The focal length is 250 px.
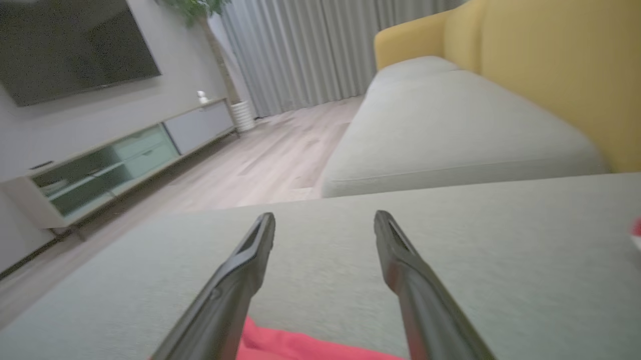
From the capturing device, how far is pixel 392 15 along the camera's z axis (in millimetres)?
2895

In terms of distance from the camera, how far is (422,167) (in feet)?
1.635

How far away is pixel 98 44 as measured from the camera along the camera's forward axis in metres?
1.884

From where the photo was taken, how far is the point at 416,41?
2.231 meters

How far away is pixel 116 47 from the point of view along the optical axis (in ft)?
6.609

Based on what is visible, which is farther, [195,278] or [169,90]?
[169,90]

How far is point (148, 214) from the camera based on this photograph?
1666 mm

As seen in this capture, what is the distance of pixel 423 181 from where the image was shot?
19.43 inches

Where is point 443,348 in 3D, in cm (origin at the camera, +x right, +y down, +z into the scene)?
(2.8, 3.3, 5.4)

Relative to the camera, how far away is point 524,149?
44.2 centimetres

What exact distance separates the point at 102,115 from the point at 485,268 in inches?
107.17

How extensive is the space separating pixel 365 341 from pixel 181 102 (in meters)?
3.179

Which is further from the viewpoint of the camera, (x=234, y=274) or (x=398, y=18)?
(x=398, y=18)

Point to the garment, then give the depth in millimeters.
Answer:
[300,347], 184 millimeters

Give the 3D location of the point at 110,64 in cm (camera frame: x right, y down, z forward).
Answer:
(-174.4, -112.7, 196.2)

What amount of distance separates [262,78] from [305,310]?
4063 millimetres

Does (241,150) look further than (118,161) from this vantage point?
Yes

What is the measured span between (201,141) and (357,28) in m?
2.355
